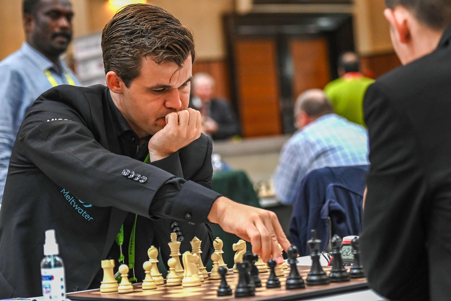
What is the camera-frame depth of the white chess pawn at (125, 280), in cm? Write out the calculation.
Edges: (122, 264), (126, 292)
True span parallel to the image plane ≈ 4.1 cm
Span in pixels = sqrt((126 - 122)^2 + (292 - 264)^2) = 28 px
Focal length ≈ 1290 px
Distance from the camera = focal length * true span / span in pixels = 1290 * 4.1 / 28 = 188.9 cm
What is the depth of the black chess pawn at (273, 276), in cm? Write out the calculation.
Edges: (273, 259), (273, 288)
True span parallel to the image plane ≈ 4.0 cm
Span in pixels = 288 - 259 = 29 px
Distance from the camera = focal length * true span / span in pixels = 1290 * 4.0 / 29 = 177.9 cm
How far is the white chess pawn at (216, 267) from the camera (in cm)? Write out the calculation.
Edges: (215, 252), (215, 279)
True span parallel to the image plane ≈ 4.1 cm
Span in pixels = 279 - 252 = 27 px
Distance from the camera = focal length * true span / span in pixels = 1290 * 4.1 / 27 = 195.9 cm
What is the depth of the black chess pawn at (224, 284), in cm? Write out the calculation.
Edges: (224, 266), (224, 295)
True span parallel to the image plane ≈ 4.0 cm
Span in pixels = 295 - 266 = 29 px
Distance from the camera = focal length * true span / span in pixels = 1290 * 4.0 / 29 = 177.9 cm
